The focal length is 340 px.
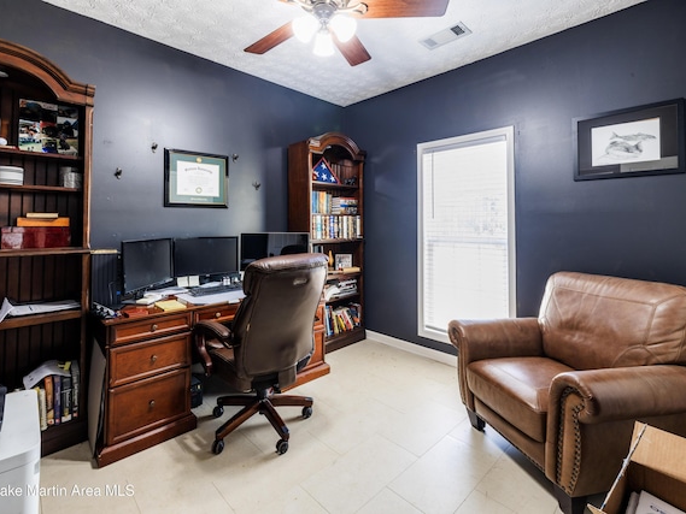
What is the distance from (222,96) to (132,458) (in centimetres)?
275

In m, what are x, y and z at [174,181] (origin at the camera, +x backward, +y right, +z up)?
(-2.64, -1.33, 0.59)

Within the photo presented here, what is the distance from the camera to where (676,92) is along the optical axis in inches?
86.2

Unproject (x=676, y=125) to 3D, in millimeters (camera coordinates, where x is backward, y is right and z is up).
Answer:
(-2172, 2011, 794)

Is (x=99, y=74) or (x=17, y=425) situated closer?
(x=17, y=425)

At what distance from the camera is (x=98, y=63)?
2.27m

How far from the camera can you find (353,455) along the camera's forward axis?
1936 millimetres

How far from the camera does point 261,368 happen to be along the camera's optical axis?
6.20 ft

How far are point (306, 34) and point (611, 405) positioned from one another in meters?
2.17

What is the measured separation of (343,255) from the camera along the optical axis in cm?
379

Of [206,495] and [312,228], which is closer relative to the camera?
[206,495]

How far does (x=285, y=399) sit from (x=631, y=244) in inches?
98.5

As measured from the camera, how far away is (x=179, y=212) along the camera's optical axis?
2.69 metres

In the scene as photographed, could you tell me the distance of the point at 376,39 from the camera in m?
2.61

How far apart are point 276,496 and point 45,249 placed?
1.77 m

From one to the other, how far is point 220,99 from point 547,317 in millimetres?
3057

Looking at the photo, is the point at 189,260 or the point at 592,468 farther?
the point at 189,260

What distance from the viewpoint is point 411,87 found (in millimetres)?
3471

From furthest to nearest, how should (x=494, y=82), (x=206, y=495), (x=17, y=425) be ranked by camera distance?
(x=494, y=82) > (x=206, y=495) > (x=17, y=425)

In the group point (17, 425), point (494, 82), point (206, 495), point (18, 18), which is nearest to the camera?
point (17, 425)

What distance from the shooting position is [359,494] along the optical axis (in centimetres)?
166

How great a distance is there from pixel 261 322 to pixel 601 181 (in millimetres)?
2456

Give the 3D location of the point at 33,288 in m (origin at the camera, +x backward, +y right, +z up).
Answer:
(-2.01, -1.88, -0.19)
